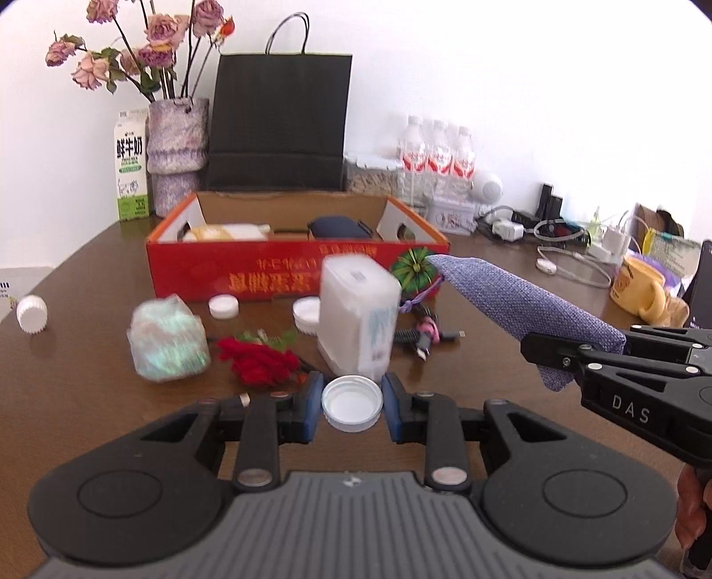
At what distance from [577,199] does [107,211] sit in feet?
4.264

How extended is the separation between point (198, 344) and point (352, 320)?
0.113m

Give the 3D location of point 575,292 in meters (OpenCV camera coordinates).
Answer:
(0.369, -0.009, 0.465)

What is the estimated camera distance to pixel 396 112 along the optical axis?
25.46 inches

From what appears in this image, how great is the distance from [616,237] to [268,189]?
0.823 meters

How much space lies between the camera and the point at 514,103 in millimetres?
651

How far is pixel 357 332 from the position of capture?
226 mm

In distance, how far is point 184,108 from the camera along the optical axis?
476 mm

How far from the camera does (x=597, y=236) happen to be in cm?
75.5

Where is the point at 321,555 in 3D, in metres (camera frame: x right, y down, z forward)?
(-0.005, 0.039, 0.040)

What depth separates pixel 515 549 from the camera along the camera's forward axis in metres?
0.037

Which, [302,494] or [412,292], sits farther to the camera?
[412,292]

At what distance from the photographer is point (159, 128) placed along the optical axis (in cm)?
48.1

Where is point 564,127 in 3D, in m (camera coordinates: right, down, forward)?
(0.580, -0.469, 0.688)

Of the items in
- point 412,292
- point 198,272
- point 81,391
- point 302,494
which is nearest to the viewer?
point 302,494

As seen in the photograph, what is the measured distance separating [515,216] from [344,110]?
508 millimetres

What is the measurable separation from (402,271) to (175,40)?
522 millimetres

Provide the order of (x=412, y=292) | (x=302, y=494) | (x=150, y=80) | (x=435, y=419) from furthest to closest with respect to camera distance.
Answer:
(x=150, y=80)
(x=412, y=292)
(x=435, y=419)
(x=302, y=494)

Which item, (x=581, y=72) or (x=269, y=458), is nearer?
(x=269, y=458)

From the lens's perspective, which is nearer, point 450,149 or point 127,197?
point 127,197

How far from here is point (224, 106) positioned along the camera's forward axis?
0.503m

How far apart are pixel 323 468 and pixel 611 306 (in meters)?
0.530

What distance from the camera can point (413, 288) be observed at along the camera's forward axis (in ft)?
1.235
